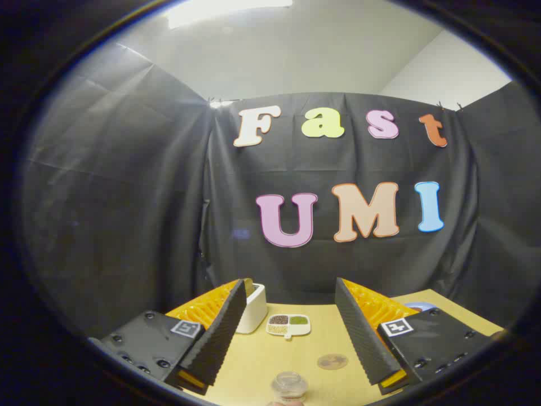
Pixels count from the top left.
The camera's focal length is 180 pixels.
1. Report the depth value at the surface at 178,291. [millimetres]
733 millimeters or so.
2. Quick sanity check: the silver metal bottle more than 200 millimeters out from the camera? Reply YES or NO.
No silver metal bottle in view, so I can't say.
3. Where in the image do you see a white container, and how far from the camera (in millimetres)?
252,309, 493 millimeters
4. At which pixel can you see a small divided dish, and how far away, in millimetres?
289,325, 502 millimeters
